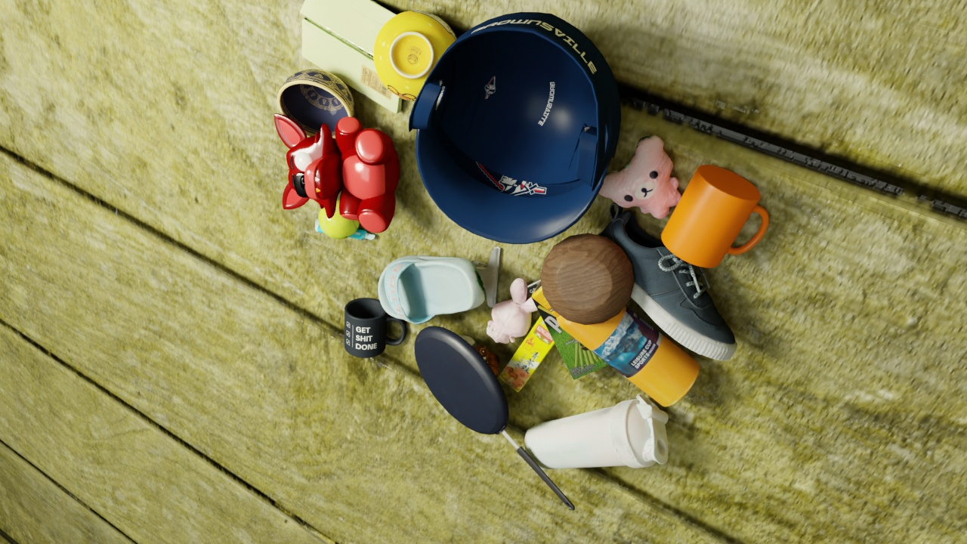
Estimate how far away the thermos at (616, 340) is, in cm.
92.2
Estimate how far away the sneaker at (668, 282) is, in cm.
87.3
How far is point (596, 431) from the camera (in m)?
0.97
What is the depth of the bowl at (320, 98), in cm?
103.6
